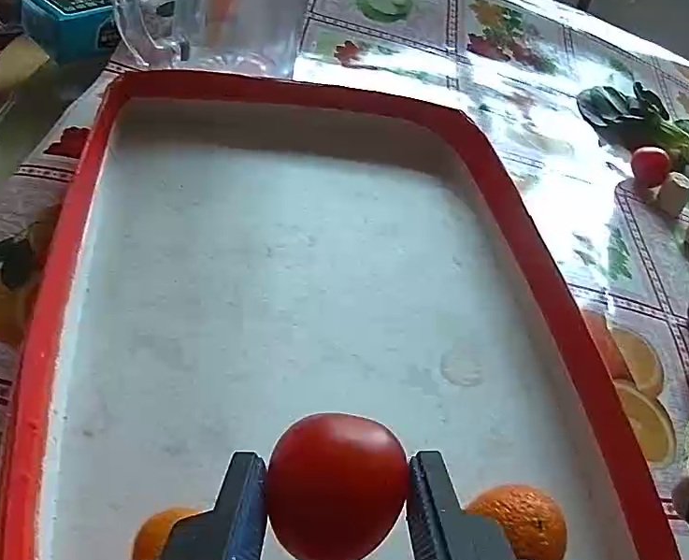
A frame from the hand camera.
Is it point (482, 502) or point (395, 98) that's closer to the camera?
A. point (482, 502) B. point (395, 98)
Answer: A.
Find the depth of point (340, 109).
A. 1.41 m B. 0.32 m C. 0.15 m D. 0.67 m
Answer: B.
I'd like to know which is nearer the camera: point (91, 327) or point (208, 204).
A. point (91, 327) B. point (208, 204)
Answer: A.
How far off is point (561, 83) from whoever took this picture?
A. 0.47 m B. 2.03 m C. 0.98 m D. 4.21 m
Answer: A.
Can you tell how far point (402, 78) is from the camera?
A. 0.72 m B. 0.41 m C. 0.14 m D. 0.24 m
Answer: B.
